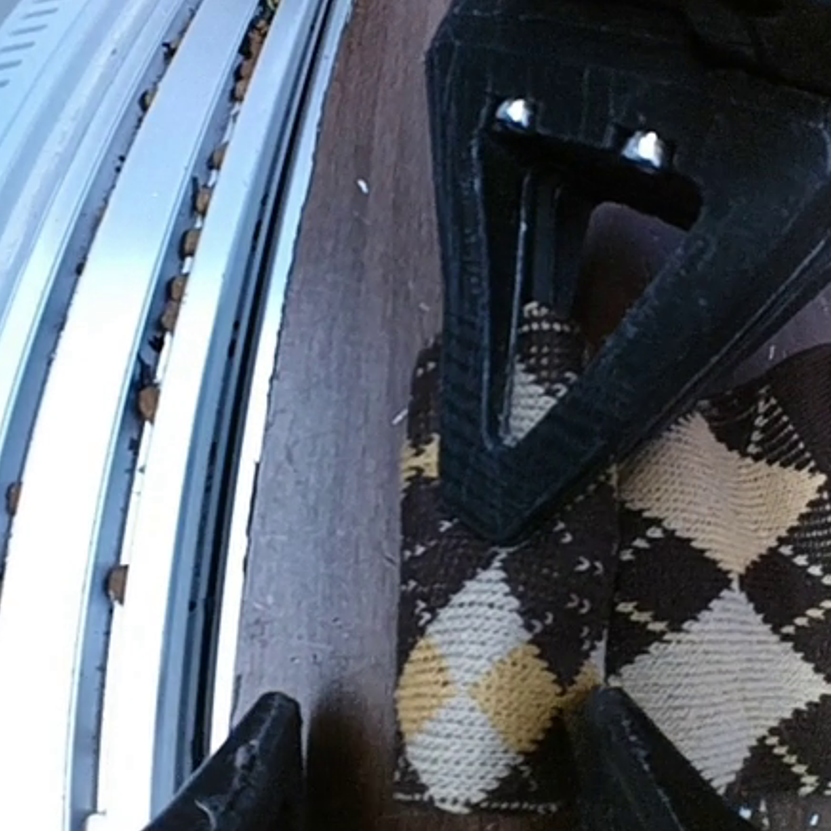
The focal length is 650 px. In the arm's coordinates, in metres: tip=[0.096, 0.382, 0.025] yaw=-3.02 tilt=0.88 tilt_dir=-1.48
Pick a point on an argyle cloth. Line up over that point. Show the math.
Argyle cloth: pixel (793, 576)
Going straight down, the gripper lands at: (442, 724)
Gap right in the picture ~ 0.067 m
Gap up in the picture ~ 0.021 m
Picture right, in the arm's axes = (cos(yaw), sin(yaw)) = (cos(-3.02), sin(-3.02)) = (-0.993, -0.121)
Picture up, in the arm's axes = (-sin(yaw), cos(yaw)) = (0.121, -0.993)
Move = gap right * picture right + gap up * picture up = 0.067 * (-0.993, -0.121) + 0.021 * (0.121, -0.993) = (-0.064, -0.029) m
New position = tip + move = (0.096, 0.382) + (-0.064, -0.029) = (0.032, 0.353) m
Length of the move = sqrt((-0.064)**2 + (-0.029)**2) = 0.070 m
Lined up before the move (within 0.02 m)? 0.070 >= 0.02, so no
